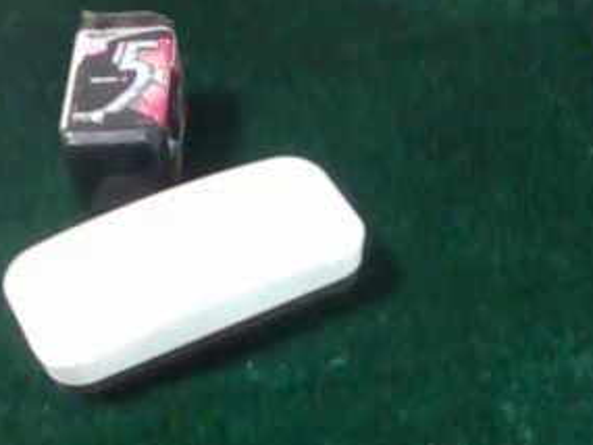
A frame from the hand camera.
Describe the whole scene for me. A white, rounded case-like object with a dark underside lies at an angle on a dark green, fabric-like surface. Behind it, toward the upper left, stands a small black package with pink areas and a number on it. The right side of the surface is mostly empty.
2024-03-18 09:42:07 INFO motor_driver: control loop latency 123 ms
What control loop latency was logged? 123 ms
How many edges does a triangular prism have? A triangular prism has nine edges.
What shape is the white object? It is a long rectangle with rounded corners.
What's the distance from my viewpoint to the point at (537, 290)? 49.6 cm or so.
distance from camera to the point at (394, 98)? The camera is 58.4 cm from the point at (394, 98).
The point at (471, 107) to the point at (186, 298), how far? Roughly 18.0 cm in a straight line.
Camera distance of the point at (23, 161)? That's 56.6 cm.
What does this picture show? It shows a white rounded object and a small black and pink package on a dark green surface.
